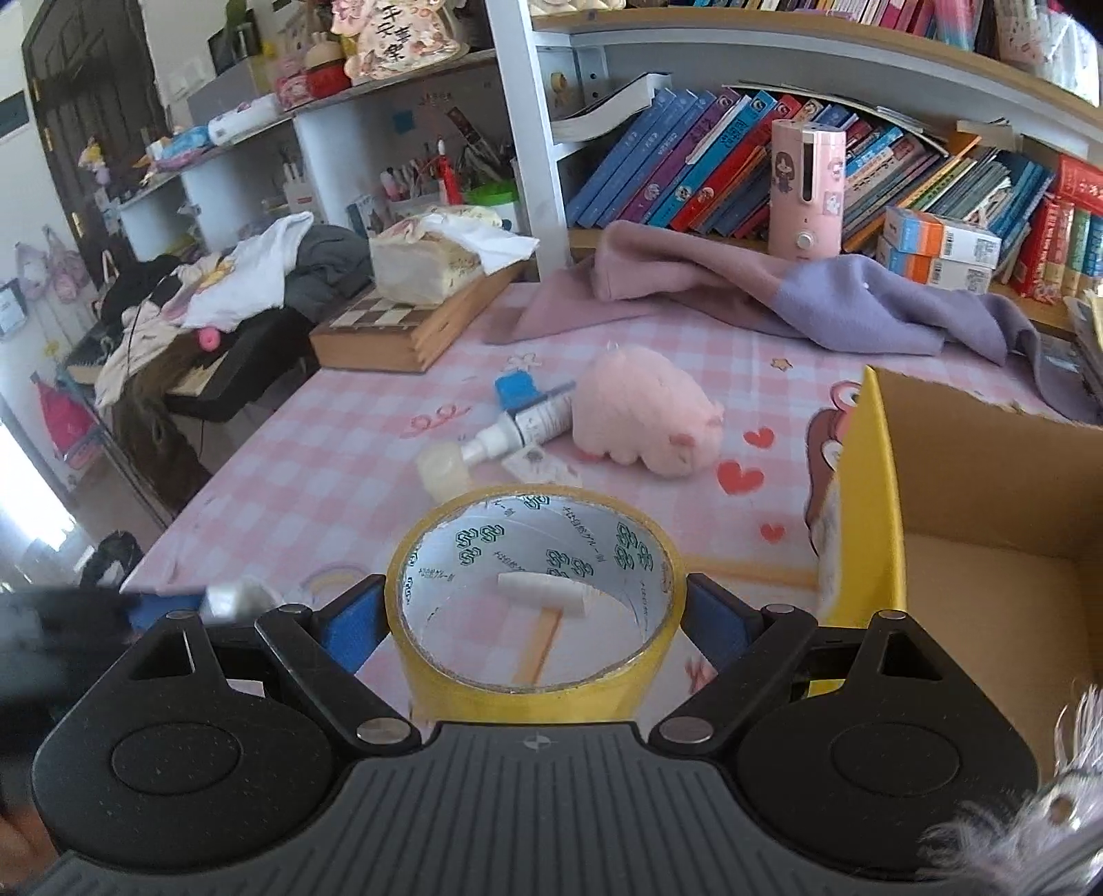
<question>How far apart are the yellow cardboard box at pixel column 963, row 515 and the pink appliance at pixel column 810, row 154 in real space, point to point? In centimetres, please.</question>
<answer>36.4 centimetres.</answer>
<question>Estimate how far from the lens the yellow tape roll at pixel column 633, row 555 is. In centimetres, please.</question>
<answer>14.1 centimetres.</answer>
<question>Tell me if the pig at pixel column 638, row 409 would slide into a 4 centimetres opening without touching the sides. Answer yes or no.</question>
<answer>No.</answer>
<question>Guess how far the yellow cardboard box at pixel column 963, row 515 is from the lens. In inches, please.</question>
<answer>9.6 inches.</answer>
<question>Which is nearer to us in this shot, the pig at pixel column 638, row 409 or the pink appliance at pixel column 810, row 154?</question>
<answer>The pig.</answer>
